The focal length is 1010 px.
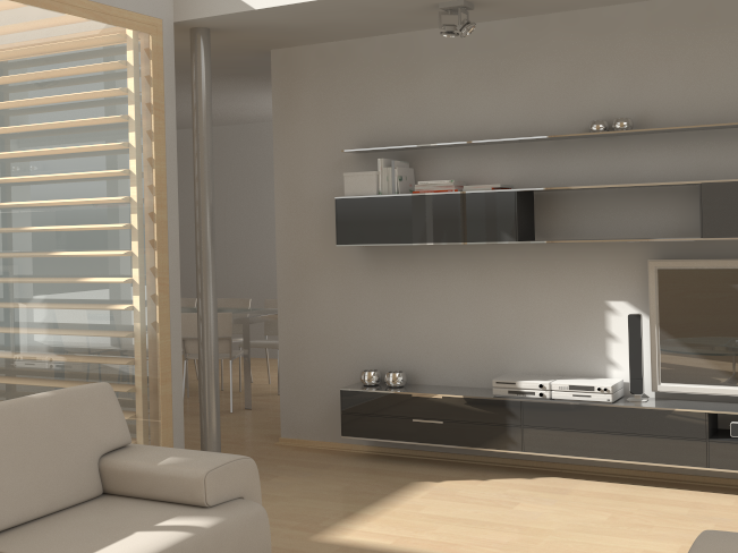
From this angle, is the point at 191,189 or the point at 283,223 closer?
the point at 283,223

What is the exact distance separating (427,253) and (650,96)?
1.65 m

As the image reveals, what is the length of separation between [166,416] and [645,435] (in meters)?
2.67

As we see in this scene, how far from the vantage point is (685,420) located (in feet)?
17.6

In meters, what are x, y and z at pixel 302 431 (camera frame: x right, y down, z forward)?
(-0.45, 1.04, 6.86)

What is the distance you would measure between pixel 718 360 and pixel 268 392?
4.64 metres

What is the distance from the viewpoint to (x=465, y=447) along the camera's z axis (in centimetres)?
597

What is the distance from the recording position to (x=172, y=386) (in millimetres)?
5841

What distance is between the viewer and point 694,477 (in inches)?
222

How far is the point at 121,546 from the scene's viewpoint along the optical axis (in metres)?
3.39

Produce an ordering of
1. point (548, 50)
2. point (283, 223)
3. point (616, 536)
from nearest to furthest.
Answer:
point (616, 536) → point (548, 50) → point (283, 223)

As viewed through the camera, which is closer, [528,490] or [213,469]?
[213,469]

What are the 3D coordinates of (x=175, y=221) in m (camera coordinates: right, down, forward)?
(-1.13, -0.32, 5.85)

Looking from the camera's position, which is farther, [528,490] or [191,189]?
[191,189]

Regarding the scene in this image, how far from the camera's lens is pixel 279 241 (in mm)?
6864

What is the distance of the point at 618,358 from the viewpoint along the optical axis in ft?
19.1

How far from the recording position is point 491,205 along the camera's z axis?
19.0 feet

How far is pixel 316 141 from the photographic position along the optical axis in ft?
21.9

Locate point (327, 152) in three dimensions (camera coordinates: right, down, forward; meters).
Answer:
(-0.28, -0.83, 6.65)

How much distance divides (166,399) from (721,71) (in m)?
3.60

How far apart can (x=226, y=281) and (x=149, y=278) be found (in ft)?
20.1

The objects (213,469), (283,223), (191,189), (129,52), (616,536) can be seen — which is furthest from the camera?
(191,189)

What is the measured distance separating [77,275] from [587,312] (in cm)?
287
